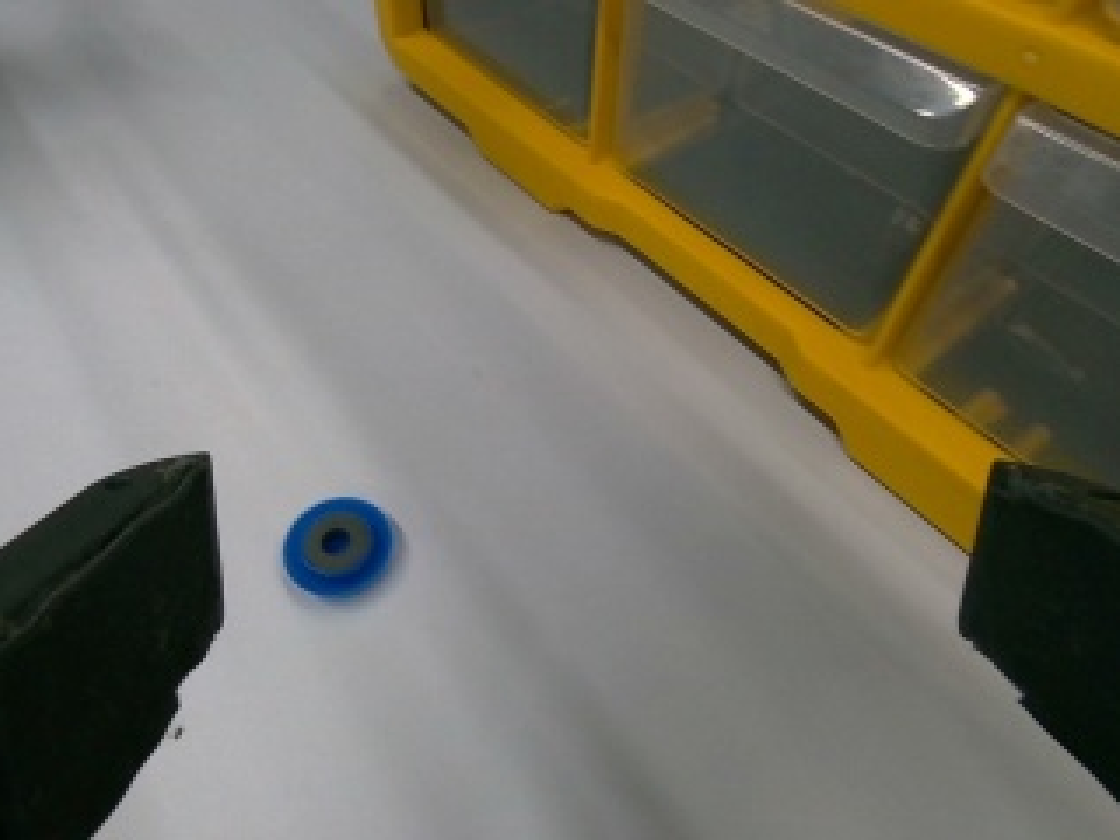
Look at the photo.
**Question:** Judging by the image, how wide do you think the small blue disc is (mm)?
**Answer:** To fit around the small blue disc, the fingers should spread 29 millimeters.

